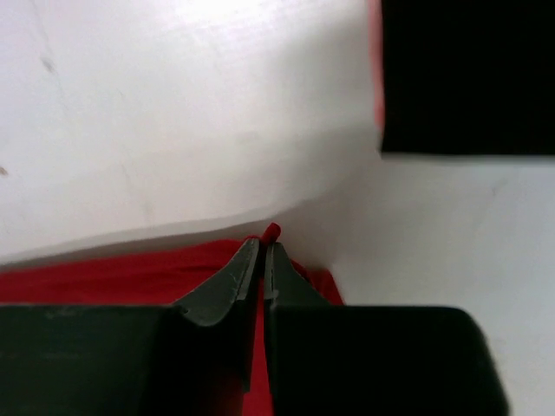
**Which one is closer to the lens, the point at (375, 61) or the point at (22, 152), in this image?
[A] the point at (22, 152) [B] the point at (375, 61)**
[B] the point at (375, 61)

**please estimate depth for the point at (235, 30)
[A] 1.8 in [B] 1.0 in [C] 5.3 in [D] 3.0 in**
[C] 5.3 in

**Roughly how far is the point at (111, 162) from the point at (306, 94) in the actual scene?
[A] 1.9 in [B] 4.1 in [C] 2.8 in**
[B] 4.1 in

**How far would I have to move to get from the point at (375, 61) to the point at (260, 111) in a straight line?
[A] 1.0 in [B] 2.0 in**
[B] 2.0 in

